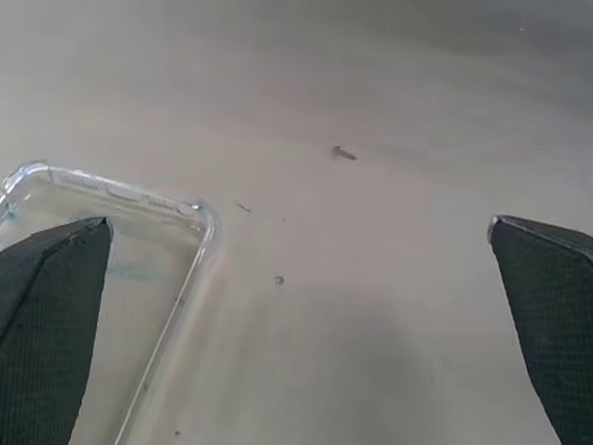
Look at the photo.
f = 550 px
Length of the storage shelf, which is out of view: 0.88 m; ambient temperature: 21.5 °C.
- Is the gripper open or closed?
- It is open.
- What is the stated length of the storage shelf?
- The stated length of the storage shelf is 0.88 m.
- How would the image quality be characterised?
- Slightly soft, with dim, uneven lighting.
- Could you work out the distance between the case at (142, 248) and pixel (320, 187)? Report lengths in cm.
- 5.1 centimeters
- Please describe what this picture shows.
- A clear, transparent object with a rounded corner lies on a pale, greyish surface marked with small dark specks, with two dark gripper fingers visible at the left and right edges.
